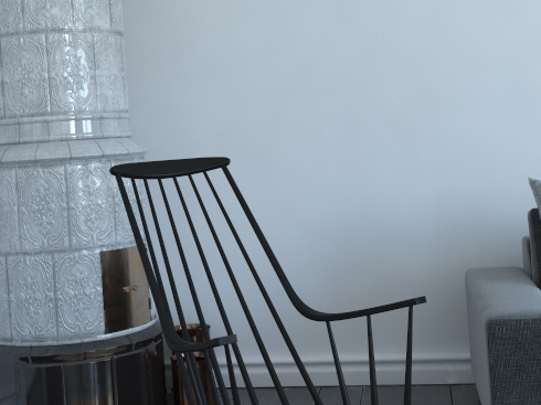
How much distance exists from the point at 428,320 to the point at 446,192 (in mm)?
530

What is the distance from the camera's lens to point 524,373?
289 centimetres

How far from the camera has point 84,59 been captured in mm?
3640

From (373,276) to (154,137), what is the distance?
1101mm

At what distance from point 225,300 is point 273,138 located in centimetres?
72

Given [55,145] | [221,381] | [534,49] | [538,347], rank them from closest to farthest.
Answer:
[221,381]
[538,347]
[55,145]
[534,49]

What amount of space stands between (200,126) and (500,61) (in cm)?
127

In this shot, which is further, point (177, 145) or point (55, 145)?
point (177, 145)

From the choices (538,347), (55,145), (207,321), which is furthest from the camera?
(207,321)

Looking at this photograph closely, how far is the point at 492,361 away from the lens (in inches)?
114

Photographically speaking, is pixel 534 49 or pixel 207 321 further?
pixel 207 321

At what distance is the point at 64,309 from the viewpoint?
11.8 ft

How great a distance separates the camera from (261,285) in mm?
2679

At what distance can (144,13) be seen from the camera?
13.6 feet

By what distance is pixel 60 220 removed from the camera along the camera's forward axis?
3.57 m

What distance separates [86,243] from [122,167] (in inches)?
41.6

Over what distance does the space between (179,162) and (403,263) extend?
61.9 inches

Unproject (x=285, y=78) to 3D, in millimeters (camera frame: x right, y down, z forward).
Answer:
(62, -522, 4083)

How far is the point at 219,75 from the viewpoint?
162 inches

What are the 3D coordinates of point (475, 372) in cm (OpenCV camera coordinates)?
(74, 61, 364)

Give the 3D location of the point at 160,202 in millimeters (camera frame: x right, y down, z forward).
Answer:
(-476, -1, 4196)

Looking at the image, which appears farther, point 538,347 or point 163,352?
point 163,352

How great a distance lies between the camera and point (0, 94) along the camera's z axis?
3624mm
